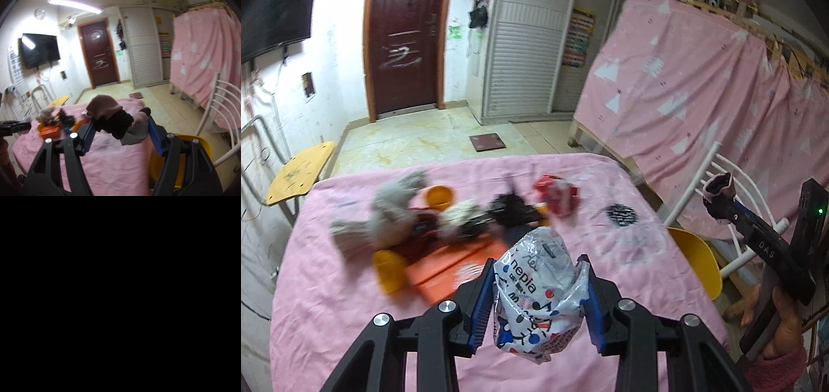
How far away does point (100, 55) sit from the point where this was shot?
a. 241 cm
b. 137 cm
a.
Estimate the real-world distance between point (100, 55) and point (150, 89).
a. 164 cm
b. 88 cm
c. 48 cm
a.
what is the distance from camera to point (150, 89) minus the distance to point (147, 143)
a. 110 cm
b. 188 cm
b.
